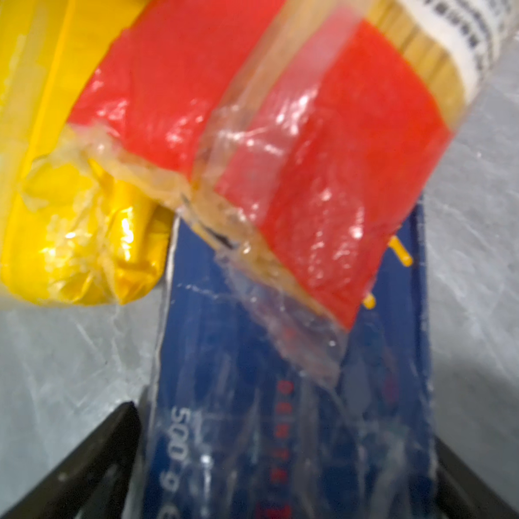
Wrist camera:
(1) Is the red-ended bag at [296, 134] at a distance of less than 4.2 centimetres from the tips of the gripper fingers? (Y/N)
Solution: N
